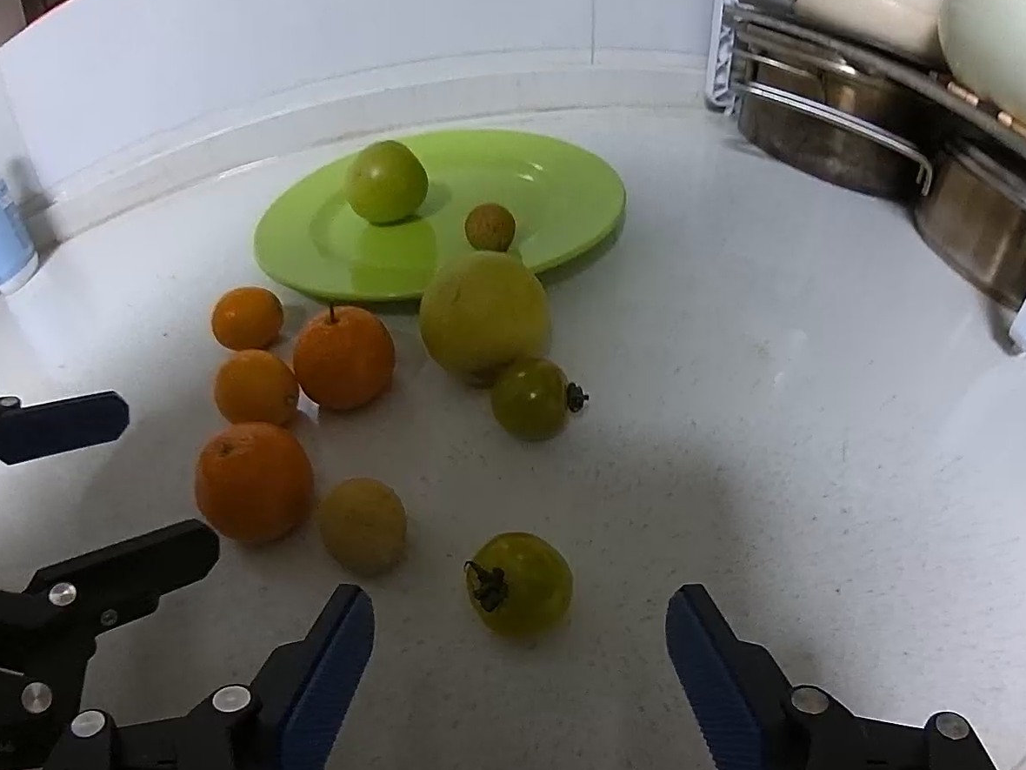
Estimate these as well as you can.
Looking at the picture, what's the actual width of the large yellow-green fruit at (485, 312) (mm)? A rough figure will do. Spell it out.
forty-eight millimetres
